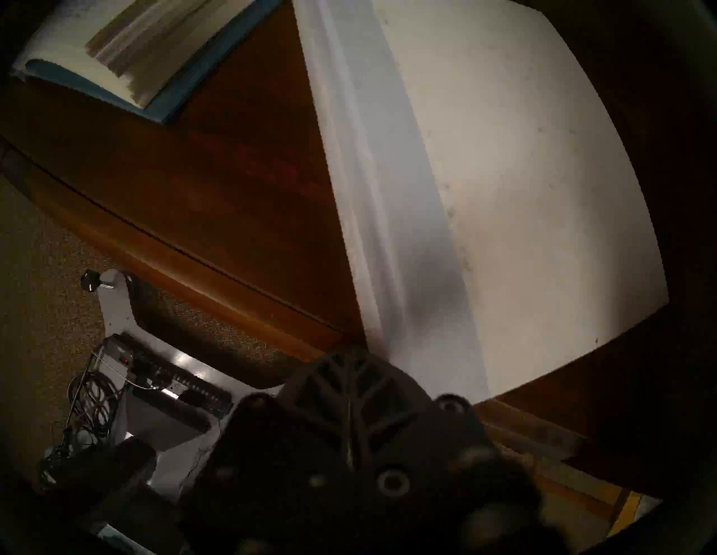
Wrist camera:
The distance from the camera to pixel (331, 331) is 11.9 centimeters.
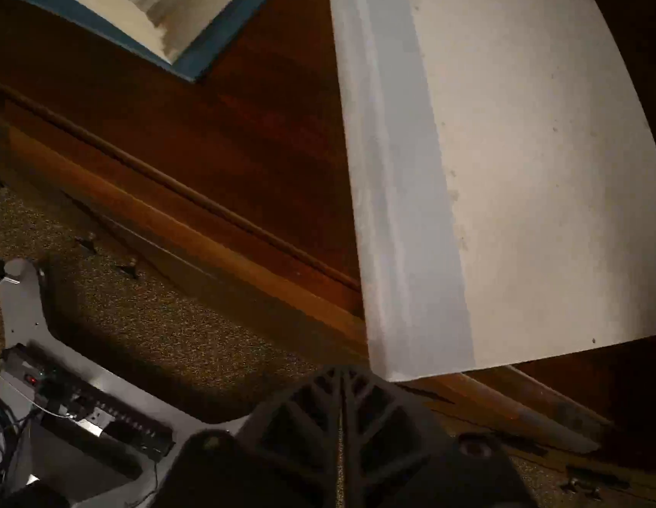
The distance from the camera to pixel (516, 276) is 15.2 centimeters.
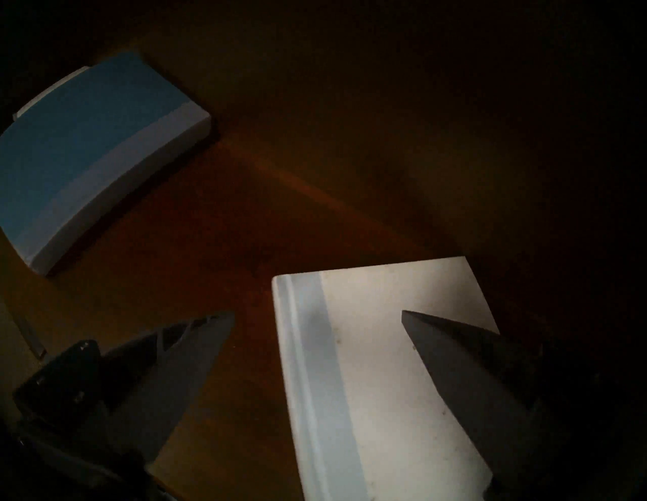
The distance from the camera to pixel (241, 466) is 14.2 centimeters.
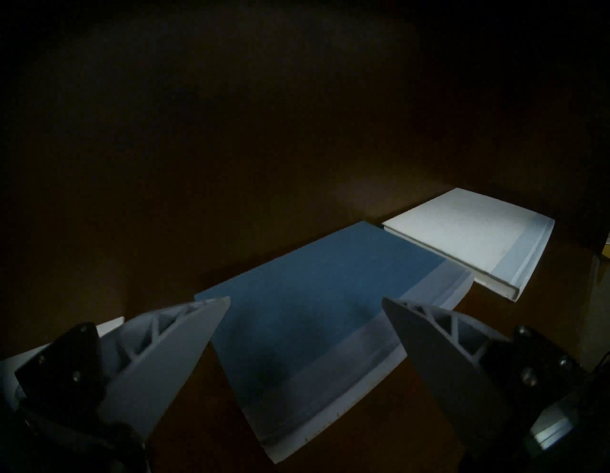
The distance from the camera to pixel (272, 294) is 21.8 centimeters.
